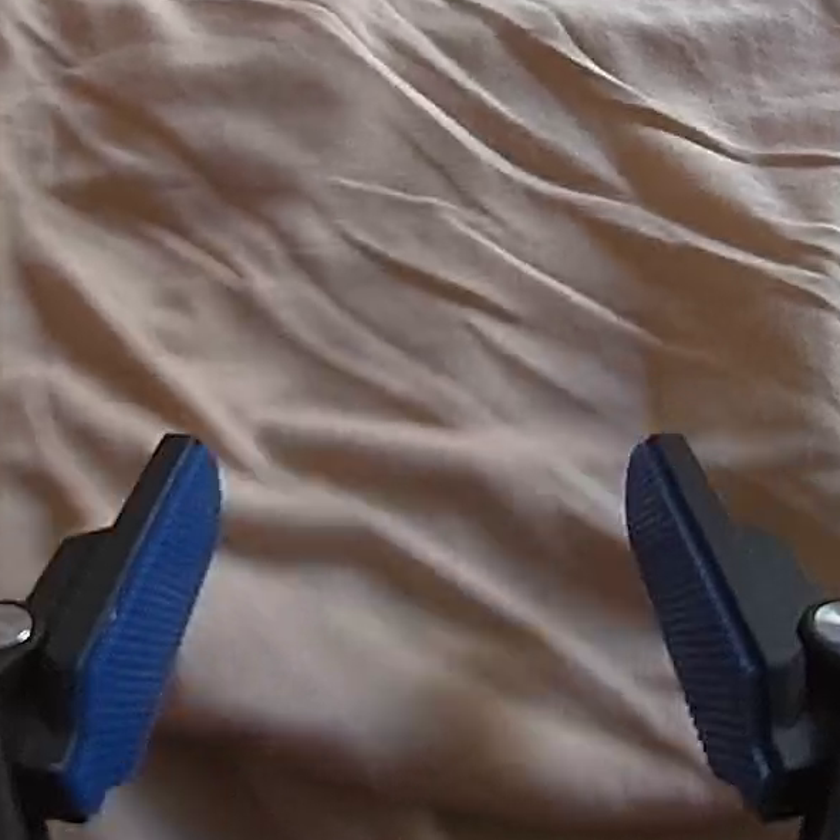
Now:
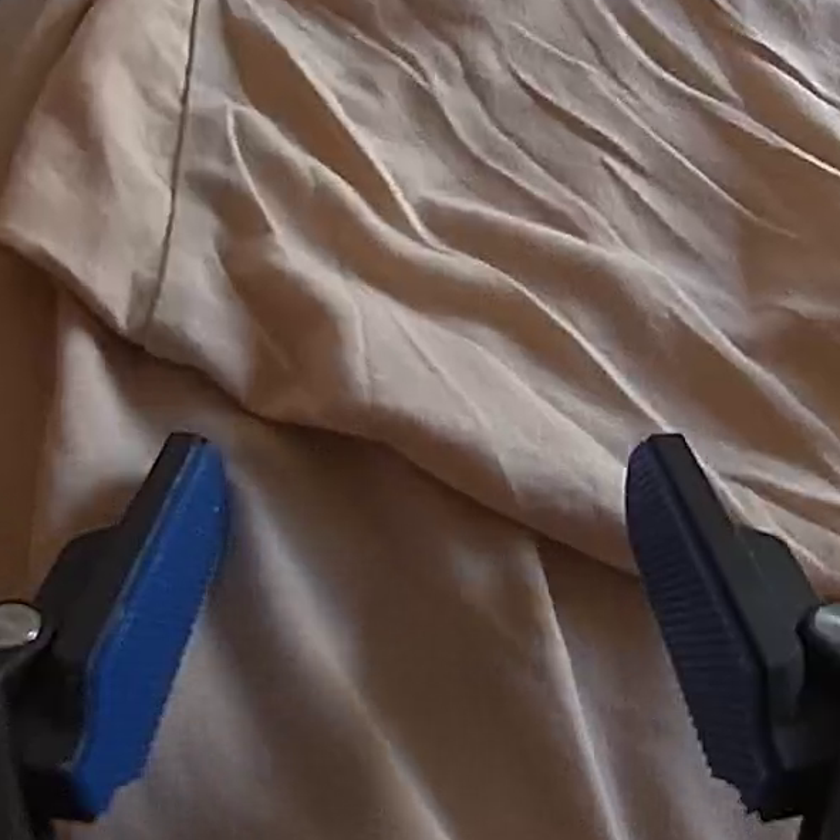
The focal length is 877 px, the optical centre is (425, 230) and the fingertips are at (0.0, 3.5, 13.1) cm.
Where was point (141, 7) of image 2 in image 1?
out of view
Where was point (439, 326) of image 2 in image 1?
[290, 583]
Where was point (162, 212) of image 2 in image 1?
out of view
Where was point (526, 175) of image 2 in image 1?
[377, 363]
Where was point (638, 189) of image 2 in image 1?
[511, 346]
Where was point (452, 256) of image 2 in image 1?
[297, 493]
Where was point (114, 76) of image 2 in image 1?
out of view
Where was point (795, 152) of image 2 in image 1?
[699, 245]
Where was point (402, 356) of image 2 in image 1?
[245, 636]
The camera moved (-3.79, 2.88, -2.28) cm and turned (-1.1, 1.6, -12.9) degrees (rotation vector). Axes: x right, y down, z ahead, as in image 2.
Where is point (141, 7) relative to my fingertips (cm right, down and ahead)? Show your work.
In image 1: out of view, so can't triangulate
Depth by eye: about 15.9 cm
Right of the camera: about -5.5 cm
Down from the camera: about -4.3 cm
From the fingertips = (right, down, depth) - fingertips = (-5.5, -4.3, 15.9) - (0.0, 3.5, 13.1) = (-5.5, -7.8, 2.8) cm
Would the fingertips close on that exact spot? no
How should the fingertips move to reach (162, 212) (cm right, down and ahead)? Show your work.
In image 1: out of view, so can't triangulate
Depth by eye: about 14.3 cm
Right of the camera = (x - centre x) * depth / focal length = (162 - 425) * 14.3 / 877 = -4.3 cm
Down from the camera = (y - centre y) * depth / focal length = (212 - 230) * 14.3 / 877 = -0.3 cm
From the fingertips = (right, down, depth) - fingertips = (-4.3, -0.3, 14.3) - (0.0, 3.5, 13.1) = (-4.3, -3.8, 1.2) cm
Would the fingertips close on that exact spot? no
